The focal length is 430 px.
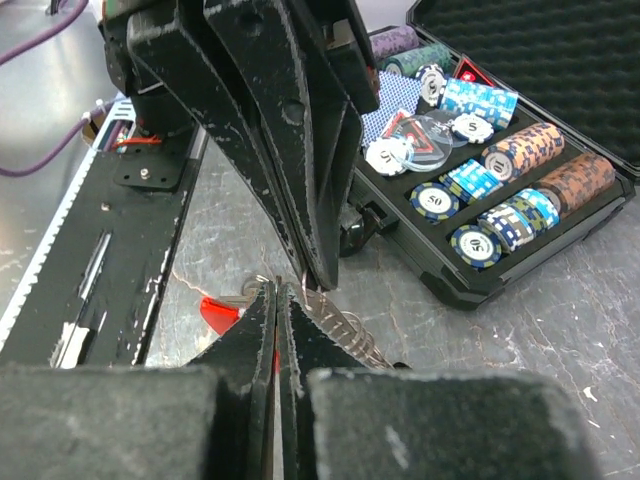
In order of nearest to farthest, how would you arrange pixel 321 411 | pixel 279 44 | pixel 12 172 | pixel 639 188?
pixel 321 411 → pixel 279 44 → pixel 12 172 → pixel 639 188

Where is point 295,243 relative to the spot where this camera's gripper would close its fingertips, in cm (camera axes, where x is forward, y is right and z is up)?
(2.6, 0.5, 1.6)

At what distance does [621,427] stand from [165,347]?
35.3 centimetres

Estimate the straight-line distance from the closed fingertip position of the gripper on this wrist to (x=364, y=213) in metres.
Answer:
0.241

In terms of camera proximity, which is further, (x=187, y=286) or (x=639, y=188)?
(x=639, y=188)

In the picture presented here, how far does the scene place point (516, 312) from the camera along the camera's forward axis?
1.268ft

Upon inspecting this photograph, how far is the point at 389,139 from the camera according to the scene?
0.411m

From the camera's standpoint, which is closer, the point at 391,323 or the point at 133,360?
the point at 133,360

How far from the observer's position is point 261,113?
147 millimetres

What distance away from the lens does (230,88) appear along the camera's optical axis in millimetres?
142

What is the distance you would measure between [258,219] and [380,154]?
13.3cm

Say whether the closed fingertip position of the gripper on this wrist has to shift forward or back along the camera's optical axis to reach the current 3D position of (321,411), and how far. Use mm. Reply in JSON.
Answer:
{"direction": "back", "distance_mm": 116}

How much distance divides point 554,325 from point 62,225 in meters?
0.460

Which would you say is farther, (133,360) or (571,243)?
(571,243)

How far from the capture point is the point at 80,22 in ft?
2.034

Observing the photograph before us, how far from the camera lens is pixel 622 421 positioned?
0.340 meters

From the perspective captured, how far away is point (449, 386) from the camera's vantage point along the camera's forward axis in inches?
1.32

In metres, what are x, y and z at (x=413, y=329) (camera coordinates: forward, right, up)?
(0.371, 0.077, -0.075)

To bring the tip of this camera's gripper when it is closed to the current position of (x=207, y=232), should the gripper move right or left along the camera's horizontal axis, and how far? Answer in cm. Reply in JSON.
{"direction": "left", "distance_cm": 9.5}

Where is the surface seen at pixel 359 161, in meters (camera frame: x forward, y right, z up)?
(0.401, 0.035, 0.072)

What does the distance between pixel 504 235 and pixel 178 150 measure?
33.3cm

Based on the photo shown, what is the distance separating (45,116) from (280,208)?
481mm

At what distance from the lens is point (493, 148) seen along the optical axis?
0.410 metres

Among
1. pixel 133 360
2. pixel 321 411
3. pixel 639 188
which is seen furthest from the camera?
pixel 639 188

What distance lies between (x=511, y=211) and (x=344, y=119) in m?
0.223

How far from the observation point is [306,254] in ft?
0.578

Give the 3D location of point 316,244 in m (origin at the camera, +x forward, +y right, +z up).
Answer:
(0.173, -0.002, -0.002)
